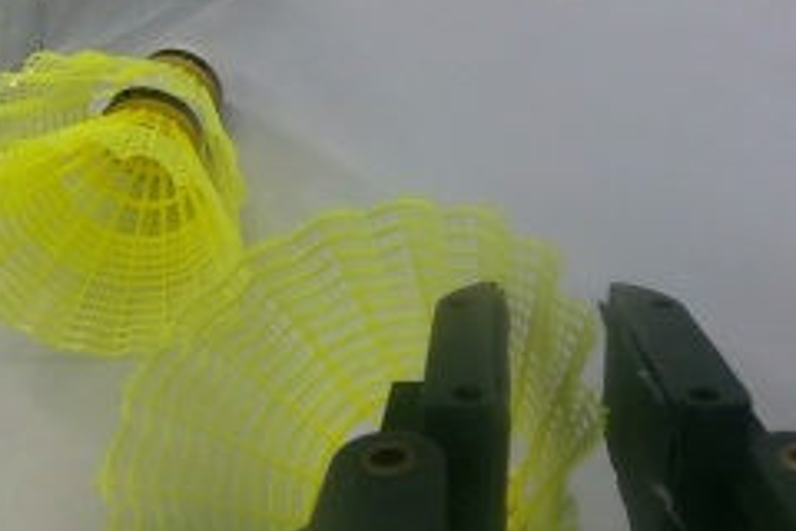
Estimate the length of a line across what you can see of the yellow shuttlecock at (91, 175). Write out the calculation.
True size ~ 7.4 cm
Opposite edges: (91, 54), (91, 350)
Size in the image = 350 - 54 = 296 px
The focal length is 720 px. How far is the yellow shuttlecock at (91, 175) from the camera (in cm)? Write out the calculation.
Distance from the camera = focal length * true size / size in the image = 720 * 7.4 / 296 = 18.0 cm
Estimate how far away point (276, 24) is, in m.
0.280
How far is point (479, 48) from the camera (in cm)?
26.4
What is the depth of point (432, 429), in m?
0.075
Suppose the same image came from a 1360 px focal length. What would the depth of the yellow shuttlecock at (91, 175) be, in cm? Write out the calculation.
Distance from the camera = focal length * true size / size in the image = 1360 * 7.4 / 296 = 34.0 cm
